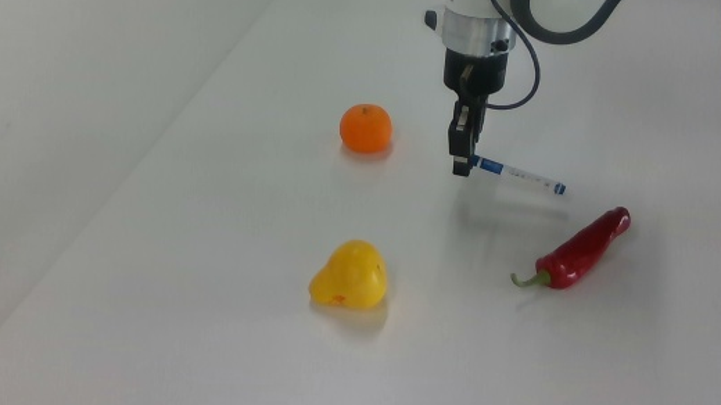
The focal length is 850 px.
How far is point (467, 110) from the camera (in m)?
1.03
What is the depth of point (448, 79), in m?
1.03
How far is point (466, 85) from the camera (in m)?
1.01
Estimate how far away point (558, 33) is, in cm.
86.0
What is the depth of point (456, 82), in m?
1.02
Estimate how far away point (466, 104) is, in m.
1.02
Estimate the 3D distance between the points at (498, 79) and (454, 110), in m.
0.07
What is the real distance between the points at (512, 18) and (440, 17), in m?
0.09
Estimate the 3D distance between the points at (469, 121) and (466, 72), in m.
0.06
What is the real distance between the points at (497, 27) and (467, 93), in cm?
9.1
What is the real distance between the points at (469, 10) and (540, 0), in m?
0.13
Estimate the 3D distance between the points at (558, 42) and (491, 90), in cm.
14.4
